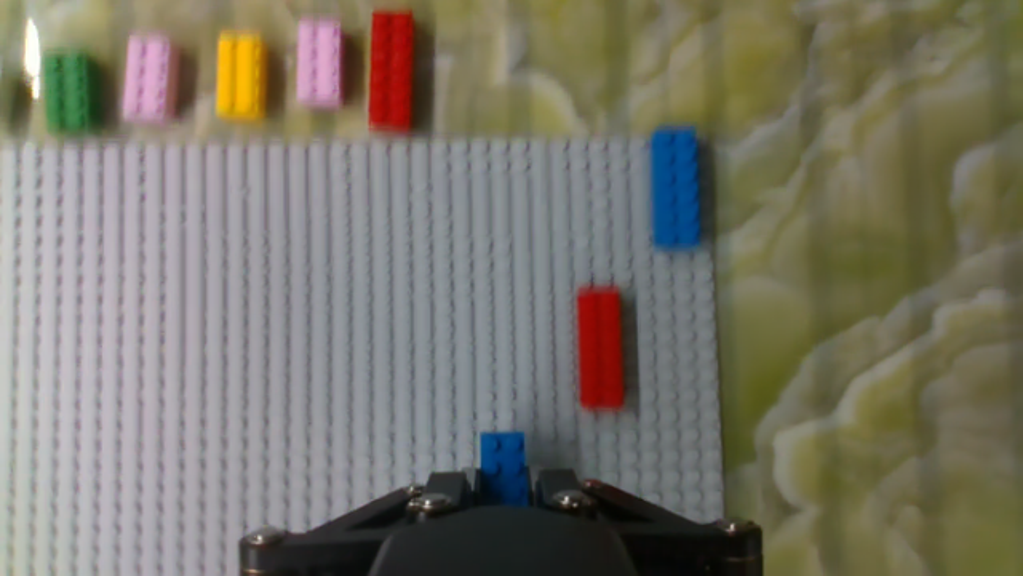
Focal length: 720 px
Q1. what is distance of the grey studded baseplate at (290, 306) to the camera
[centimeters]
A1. 28.3 centimeters

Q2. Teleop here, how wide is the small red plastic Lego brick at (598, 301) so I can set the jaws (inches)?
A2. 0.6 inches

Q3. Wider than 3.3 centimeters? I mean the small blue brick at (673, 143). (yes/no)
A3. No

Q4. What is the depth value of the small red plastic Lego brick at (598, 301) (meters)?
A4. 0.276 meters

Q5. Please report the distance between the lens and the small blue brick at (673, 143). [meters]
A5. 0.281 meters

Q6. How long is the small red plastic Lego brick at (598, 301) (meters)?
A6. 0.046 meters

